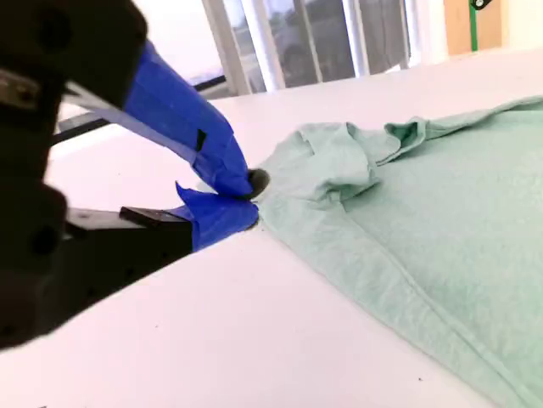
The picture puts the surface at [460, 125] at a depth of thirty-two centimetres.
